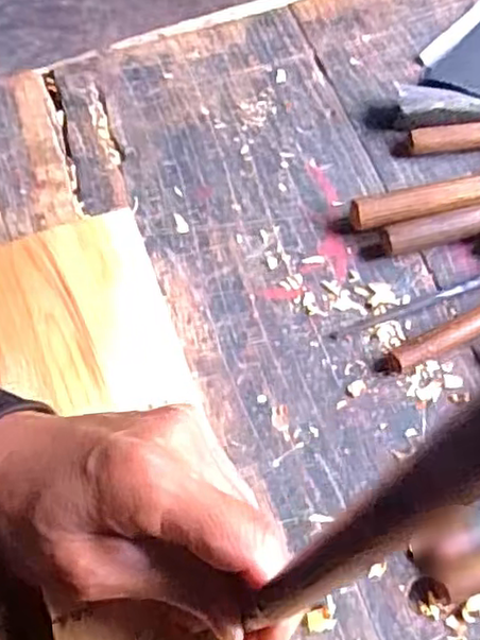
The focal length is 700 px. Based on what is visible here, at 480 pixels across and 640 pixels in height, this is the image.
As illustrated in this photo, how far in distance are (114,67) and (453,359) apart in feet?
0.969

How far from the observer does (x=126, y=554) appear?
0.247m

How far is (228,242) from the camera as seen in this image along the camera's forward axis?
43.0cm

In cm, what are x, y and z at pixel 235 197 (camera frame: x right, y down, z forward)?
(-0.2, -7.3, 44.4)

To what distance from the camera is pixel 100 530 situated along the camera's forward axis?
247 millimetres

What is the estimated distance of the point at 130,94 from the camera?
0.484m

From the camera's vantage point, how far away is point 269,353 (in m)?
0.395

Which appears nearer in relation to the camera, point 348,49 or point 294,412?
point 294,412

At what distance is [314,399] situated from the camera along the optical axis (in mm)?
382

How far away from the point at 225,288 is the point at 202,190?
71 millimetres

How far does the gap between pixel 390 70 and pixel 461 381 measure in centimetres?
22.7

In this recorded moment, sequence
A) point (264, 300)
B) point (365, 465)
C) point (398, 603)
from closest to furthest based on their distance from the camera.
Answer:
point (398, 603) < point (365, 465) < point (264, 300)

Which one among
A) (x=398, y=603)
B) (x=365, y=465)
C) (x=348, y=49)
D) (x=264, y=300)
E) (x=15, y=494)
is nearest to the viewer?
(x=15, y=494)

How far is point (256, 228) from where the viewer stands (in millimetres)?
434

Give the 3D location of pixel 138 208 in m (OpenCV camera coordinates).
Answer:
(-0.061, -0.065, 0.438)

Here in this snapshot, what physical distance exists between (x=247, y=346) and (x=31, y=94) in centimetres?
22.8

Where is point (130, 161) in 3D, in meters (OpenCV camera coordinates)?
(-0.068, -0.096, 0.456)

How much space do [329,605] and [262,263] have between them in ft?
0.653

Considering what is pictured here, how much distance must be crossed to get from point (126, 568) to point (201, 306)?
0.190 meters

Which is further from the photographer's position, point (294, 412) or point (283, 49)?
point (283, 49)

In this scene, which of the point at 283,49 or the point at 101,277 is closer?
the point at 101,277

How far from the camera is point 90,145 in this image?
46.4 cm

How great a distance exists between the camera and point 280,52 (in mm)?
500
